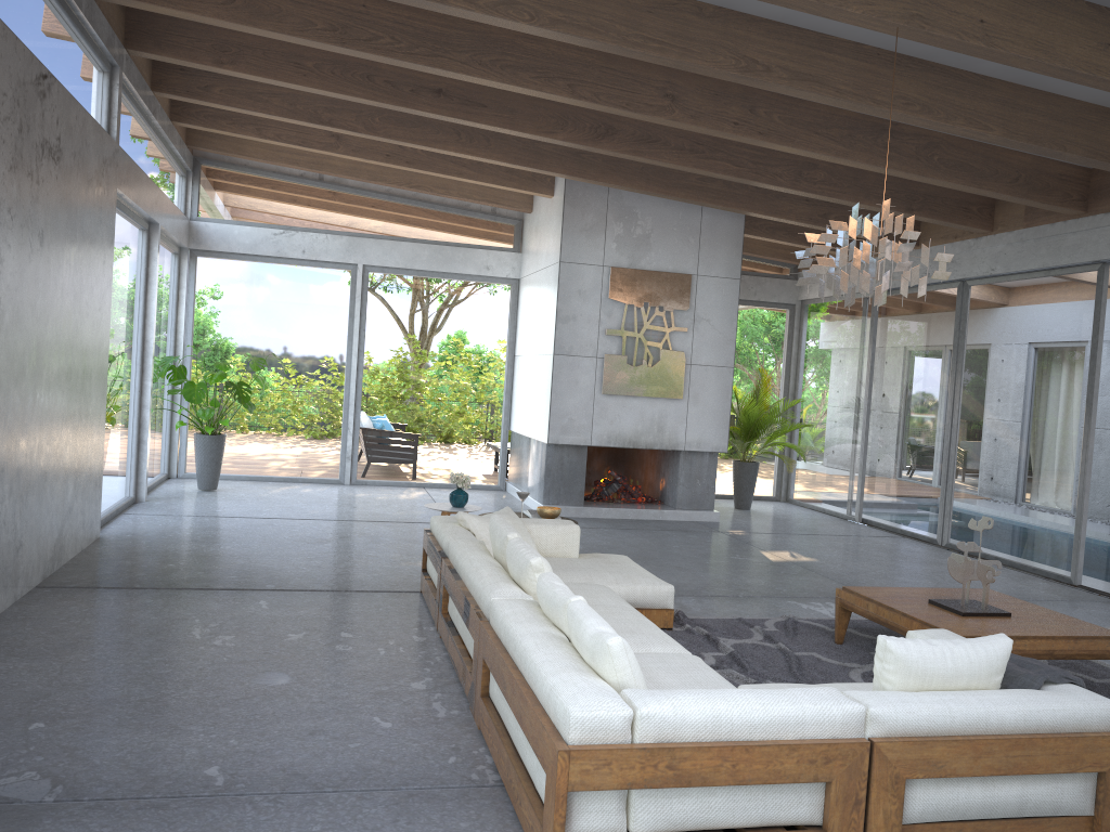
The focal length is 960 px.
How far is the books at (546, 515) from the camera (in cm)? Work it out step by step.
Edge pixels: (522, 511), (560, 513)
Physical size: about 28.4 cm
Apparent size = sqrt((560 - 522)^2 + (513 - 511)^2) = 38 px
Depth = focal length * physical size / apparent size = 960 * 28.4 / 38 = 717.5 cm
